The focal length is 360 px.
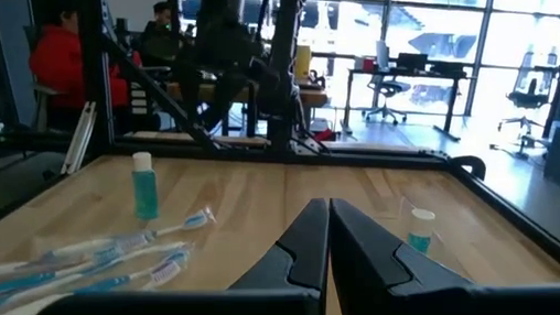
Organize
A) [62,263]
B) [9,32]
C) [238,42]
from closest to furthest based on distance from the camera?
[62,263]
[238,42]
[9,32]

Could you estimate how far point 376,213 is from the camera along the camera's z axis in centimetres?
55.1

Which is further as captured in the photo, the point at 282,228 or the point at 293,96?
the point at 293,96

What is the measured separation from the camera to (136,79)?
0.70 metres

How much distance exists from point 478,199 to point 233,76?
46.9 cm

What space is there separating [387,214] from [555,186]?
3.14 meters

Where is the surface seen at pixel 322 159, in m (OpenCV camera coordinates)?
(0.089, 0.003, 0.743)

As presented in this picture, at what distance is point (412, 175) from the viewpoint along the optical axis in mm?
708

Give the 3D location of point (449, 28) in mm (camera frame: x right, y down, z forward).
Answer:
(2034, -1556, 4149)

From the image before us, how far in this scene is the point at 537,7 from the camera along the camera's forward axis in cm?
379.1

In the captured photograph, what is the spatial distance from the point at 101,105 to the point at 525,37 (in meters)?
4.68

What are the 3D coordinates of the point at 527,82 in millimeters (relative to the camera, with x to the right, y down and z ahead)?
(2753, -840, 3785)

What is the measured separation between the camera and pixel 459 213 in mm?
557

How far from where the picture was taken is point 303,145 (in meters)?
0.77

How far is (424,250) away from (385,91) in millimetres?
4128

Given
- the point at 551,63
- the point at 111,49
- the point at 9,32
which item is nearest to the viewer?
the point at 111,49

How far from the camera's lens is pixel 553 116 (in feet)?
11.51

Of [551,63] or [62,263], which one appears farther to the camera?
[551,63]

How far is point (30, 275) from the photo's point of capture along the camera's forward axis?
1.229 feet

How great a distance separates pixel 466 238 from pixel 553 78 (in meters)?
4.09

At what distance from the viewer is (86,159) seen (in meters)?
0.70

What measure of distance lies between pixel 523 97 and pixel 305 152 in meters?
4.05

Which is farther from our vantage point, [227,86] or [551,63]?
[551,63]
